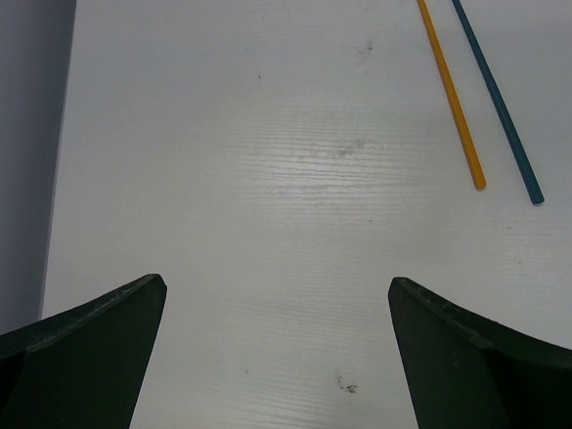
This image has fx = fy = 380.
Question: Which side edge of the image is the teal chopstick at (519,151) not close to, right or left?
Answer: left

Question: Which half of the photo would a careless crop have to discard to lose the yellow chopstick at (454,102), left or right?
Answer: right

